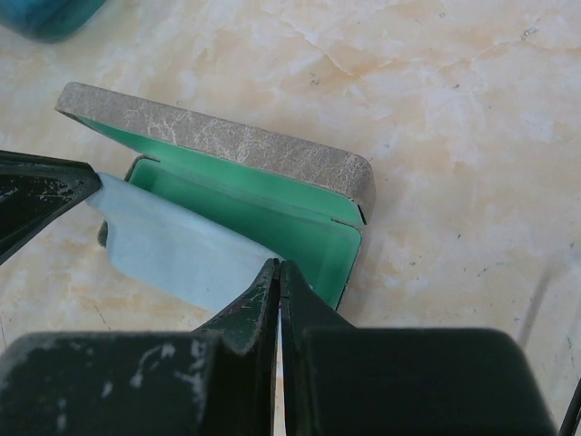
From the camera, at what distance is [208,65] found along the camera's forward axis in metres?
0.259

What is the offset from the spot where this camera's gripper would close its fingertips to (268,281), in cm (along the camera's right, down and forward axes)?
(-0.3, -0.1, -3.4)

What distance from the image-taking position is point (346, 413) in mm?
30

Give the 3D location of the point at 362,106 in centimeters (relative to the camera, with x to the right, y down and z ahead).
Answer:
(4.5, -7.2, 22.3)

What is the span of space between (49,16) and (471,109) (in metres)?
0.339

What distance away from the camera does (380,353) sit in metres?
0.033

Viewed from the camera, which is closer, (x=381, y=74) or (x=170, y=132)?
(x=170, y=132)

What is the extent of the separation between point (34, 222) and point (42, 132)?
0.504 ft

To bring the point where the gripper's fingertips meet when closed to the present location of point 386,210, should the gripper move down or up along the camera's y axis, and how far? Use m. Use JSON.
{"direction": "up", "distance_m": 0.026}

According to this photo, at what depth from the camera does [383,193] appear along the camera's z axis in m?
0.207

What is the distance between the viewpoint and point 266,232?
0.705 ft

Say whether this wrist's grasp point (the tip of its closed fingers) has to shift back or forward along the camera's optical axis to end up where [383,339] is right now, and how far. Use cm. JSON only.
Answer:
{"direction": "back", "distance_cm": 11.5}

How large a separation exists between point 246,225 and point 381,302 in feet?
0.298

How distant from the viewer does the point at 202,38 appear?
0.266m

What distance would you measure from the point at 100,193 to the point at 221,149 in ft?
0.309

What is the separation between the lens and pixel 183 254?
19.8 centimetres

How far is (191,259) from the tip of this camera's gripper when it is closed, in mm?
70

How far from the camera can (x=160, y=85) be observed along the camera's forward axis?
26.6 centimetres

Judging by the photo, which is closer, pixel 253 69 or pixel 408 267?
pixel 408 267

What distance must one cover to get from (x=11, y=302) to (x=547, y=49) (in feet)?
1.278

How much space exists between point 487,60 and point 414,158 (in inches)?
2.91

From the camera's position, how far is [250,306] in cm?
9.5

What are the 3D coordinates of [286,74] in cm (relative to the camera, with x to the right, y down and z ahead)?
(-0.3, -9.9, 24.1)

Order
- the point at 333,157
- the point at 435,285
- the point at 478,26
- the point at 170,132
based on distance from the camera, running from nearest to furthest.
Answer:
the point at 333,157
the point at 170,132
the point at 435,285
the point at 478,26

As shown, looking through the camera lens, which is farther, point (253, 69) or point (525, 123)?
point (253, 69)

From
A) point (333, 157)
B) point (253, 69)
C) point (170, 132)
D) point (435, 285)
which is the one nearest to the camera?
point (333, 157)

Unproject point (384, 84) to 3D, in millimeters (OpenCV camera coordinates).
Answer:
(59, -85, 222)
